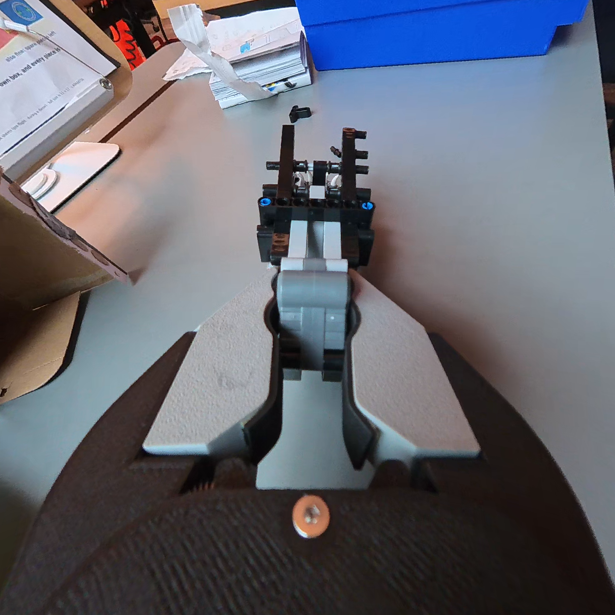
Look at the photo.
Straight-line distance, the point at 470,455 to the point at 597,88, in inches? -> 14.4 in.
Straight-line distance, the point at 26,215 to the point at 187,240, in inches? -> 4.2 in.
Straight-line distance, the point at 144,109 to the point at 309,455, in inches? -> 22.7 in.
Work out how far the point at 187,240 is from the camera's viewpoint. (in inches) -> 11.1 in.
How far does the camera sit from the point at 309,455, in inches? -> 6.4 in.
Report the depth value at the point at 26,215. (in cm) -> 20.9 cm.
